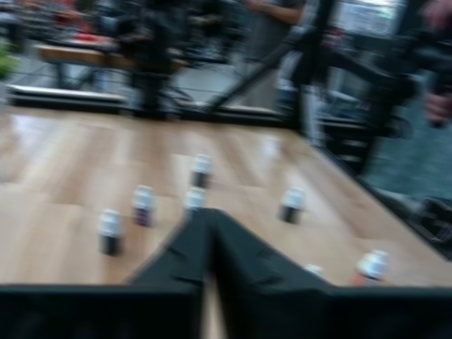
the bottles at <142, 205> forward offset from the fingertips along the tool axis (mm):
222
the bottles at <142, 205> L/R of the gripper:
left
